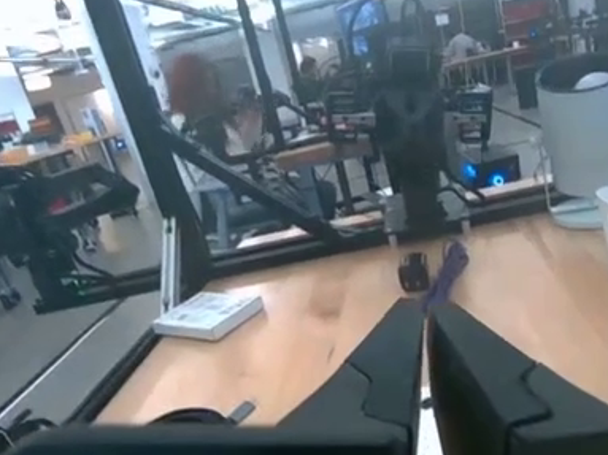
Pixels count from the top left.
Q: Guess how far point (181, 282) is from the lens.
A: 785 millimetres
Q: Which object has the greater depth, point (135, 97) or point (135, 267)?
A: Point (135, 267)
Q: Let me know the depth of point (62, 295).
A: 872 millimetres
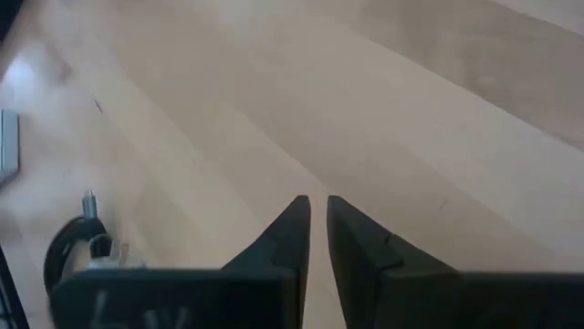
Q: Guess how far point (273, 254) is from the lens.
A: 64 millimetres
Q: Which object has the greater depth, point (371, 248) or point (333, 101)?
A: Point (333, 101)
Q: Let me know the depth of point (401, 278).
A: 56 millimetres
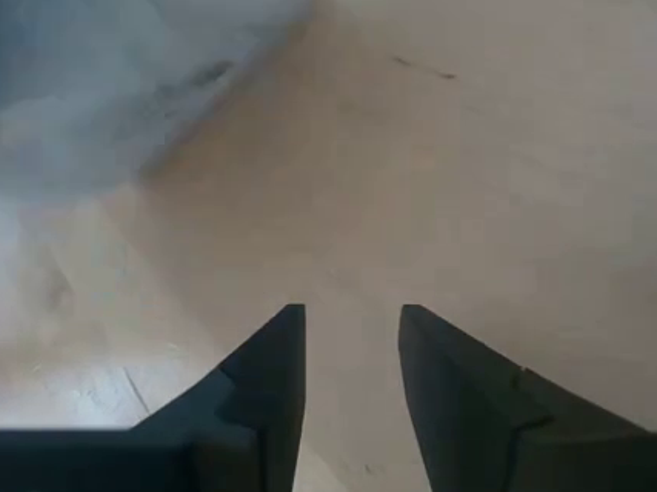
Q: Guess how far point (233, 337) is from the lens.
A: 172 millimetres
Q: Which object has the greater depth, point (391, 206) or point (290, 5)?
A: Point (290, 5)
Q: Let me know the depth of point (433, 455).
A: 89 millimetres
